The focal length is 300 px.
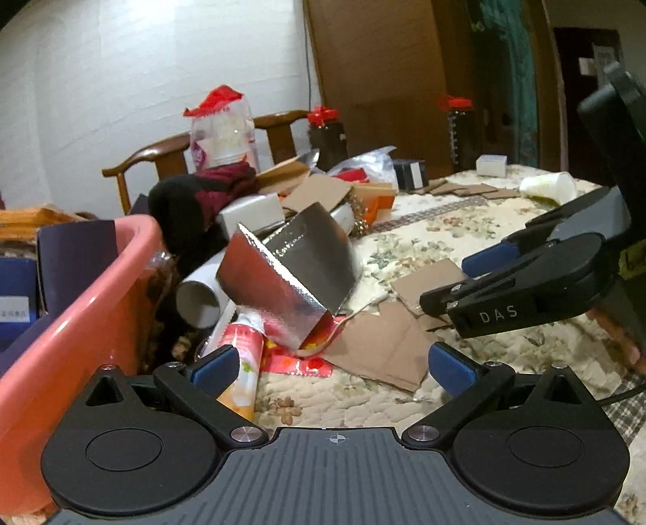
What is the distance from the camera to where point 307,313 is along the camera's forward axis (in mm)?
180

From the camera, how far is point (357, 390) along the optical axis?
163 mm

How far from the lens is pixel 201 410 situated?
6.7 centimetres

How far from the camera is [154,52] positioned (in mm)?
846

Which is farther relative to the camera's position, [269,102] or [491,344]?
[269,102]

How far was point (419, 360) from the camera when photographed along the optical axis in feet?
0.563

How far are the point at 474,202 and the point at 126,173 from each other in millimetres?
1300

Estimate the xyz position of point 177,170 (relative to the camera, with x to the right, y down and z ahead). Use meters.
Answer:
(-0.512, -0.332, 0.838)

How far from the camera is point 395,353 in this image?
0.180m

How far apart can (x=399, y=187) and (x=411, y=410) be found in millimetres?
412

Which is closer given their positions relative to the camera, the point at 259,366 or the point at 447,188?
the point at 259,366

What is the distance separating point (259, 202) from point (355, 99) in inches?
42.66

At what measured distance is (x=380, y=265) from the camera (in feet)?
0.949

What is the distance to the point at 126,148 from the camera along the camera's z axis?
3.211 ft

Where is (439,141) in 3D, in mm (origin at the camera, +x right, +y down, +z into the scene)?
(313, -395, 812)

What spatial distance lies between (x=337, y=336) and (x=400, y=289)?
2.63 inches

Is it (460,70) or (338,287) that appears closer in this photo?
(338,287)
